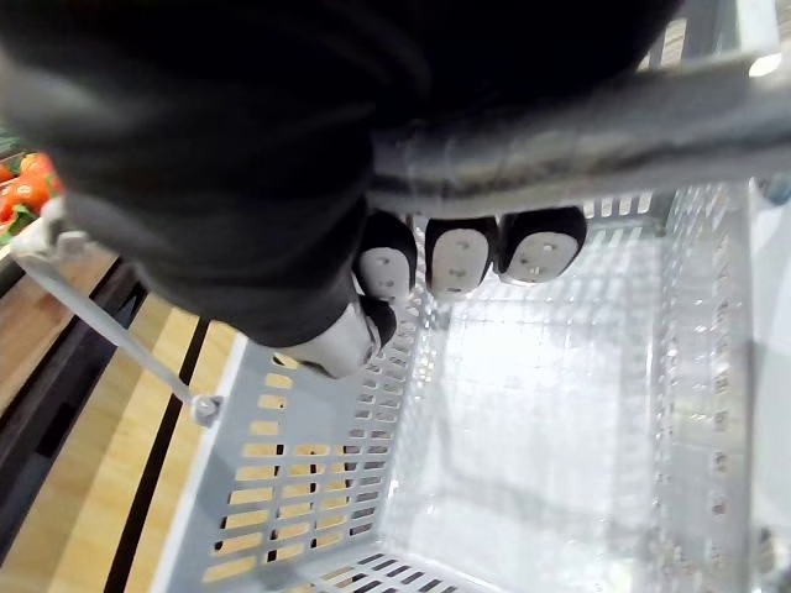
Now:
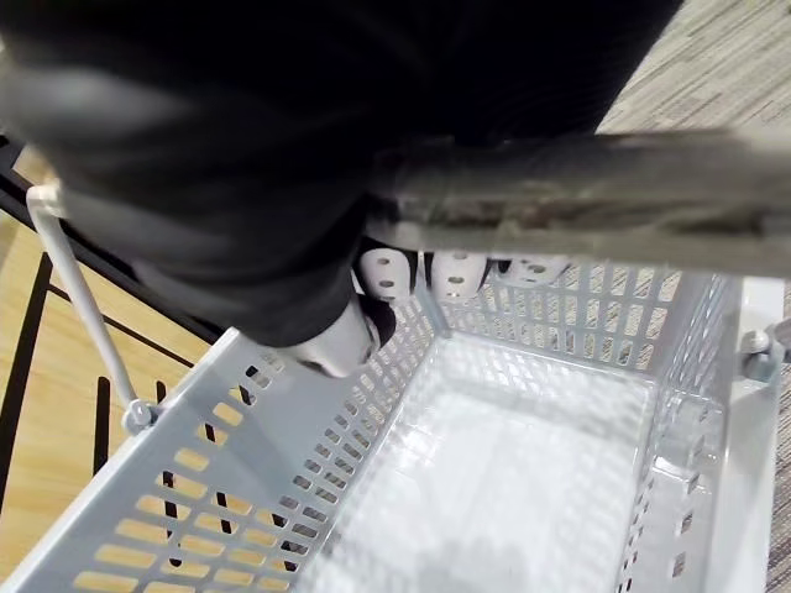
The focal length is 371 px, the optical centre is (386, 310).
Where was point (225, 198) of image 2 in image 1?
on the gripper
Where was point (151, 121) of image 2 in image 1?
on the gripper
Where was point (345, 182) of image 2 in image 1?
on the gripper
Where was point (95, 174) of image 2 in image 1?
on the gripper
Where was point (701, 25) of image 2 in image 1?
out of view
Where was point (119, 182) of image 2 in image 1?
on the gripper
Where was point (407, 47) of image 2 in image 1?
on the gripper
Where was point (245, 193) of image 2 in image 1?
on the gripper
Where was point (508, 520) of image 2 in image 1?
out of view
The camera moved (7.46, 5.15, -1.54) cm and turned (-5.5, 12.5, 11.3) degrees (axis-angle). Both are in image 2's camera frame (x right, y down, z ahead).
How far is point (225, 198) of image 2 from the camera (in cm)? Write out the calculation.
In image 1: it moves with the camera, so can't triangulate
Estimated depth: about 5.1 cm
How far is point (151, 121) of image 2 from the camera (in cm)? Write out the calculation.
In image 1: it moves with the camera, so can't triangulate
Estimated depth: about 4.2 cm
